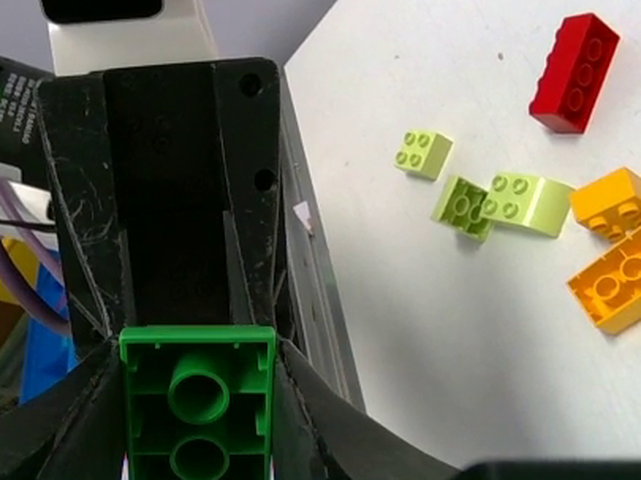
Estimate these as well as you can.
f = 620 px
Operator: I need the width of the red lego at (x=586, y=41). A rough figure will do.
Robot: 0.04 metres or so.
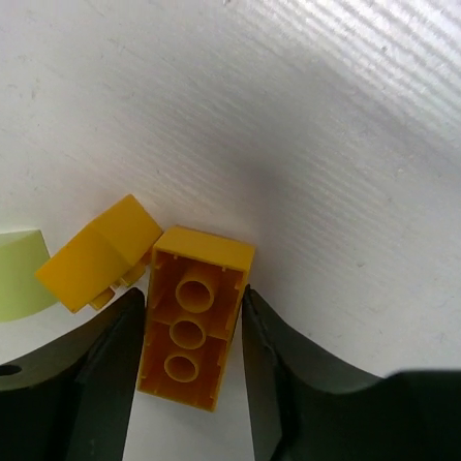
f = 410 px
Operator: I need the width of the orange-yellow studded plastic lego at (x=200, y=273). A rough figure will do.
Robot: 0.03 metres or so.
